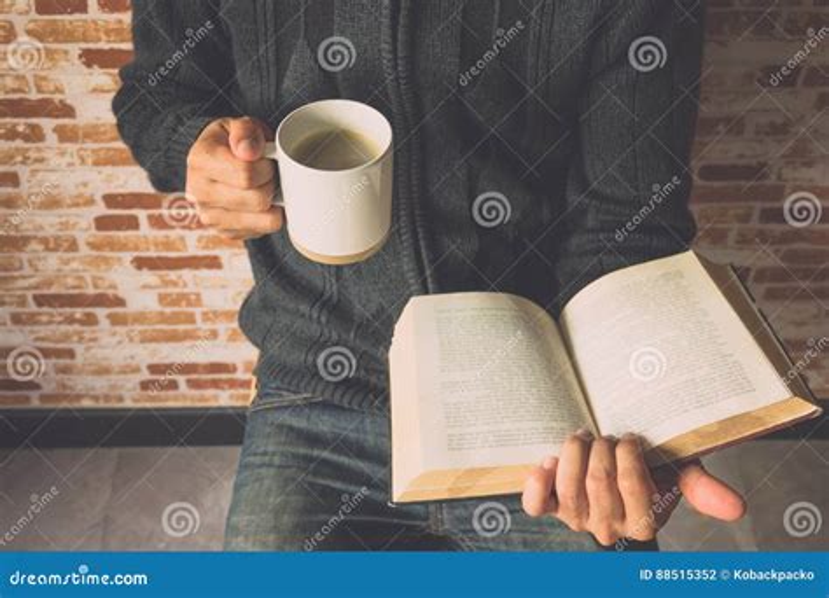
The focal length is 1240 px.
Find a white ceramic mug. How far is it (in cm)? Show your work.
Position in the image: (334, 193)
Edges: (327, 100), (341, 263)
Size in pixels = sqrt((341 - 327)^2 + (263 - 100)^2) = 164 px
True size ≈ 11.0 cm
Depth = focal length * true size / size in pixels = 1240 * 11.0 / 164 = 83.2 cm
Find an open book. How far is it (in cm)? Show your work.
Position in the image: (583, 375)
Edges: (394, 406), (779, 343)
Size in pixels = sqrt((779 - 394)^2 + (406 - 343)^2) = 390 px
True size ≈ 26.9 cm
Depth = focal length * true size / size in pixels = 1240 * 26.9 / 390 = 85.5 cm
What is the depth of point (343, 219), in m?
0.831
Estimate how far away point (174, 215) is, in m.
1.291
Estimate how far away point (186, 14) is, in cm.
94.6
